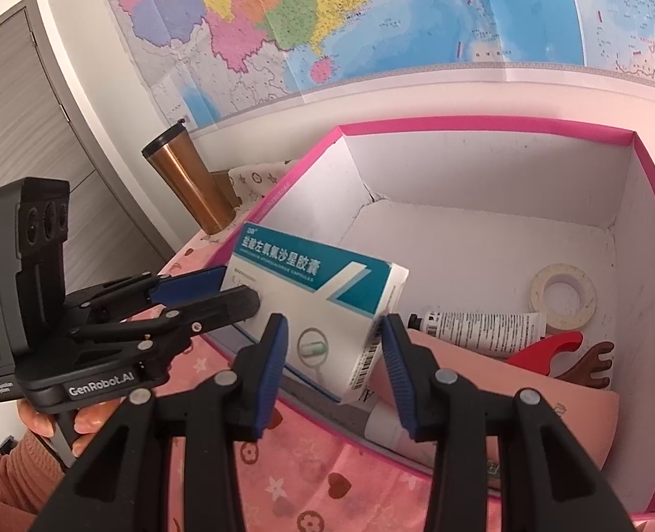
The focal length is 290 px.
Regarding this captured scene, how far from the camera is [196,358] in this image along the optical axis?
11.37 inches

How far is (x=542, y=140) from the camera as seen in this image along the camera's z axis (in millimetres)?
167

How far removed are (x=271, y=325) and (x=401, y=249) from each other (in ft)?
0.647

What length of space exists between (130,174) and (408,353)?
4.775 ft

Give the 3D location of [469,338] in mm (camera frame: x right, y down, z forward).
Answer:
(95, 50, 176)

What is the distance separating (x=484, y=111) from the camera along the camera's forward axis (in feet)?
0.706

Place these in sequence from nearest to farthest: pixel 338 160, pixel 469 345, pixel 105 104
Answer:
1. pixel 469 345
2. pixel 338 160
3. pixel 105 104

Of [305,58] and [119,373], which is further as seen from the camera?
[305,58]

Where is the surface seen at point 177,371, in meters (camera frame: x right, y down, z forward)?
(-0.169, 0.121, 0.285)

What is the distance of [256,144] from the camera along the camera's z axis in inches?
17.70

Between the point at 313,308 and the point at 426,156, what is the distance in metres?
0.197

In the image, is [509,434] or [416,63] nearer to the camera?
[509,434]

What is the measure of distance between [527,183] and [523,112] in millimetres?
66

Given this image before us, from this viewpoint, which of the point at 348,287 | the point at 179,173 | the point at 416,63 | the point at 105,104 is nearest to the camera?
the point at 348,287

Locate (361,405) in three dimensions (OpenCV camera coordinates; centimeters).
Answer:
(2.2, 9.0, 17.3)

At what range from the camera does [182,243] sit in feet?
4.523

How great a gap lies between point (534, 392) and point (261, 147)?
48.2 centimetres

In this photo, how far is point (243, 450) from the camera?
199 millimetres

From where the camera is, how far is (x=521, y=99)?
182 mm

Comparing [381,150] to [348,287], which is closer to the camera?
[348,287]

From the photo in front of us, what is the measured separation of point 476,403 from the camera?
65mm

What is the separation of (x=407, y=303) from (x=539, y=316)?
10.9 centimetres

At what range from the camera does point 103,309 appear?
146mm
